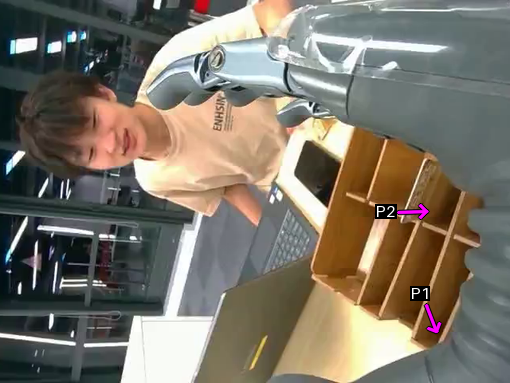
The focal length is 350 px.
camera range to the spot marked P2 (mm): 313
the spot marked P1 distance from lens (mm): 320
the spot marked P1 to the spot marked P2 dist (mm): 111
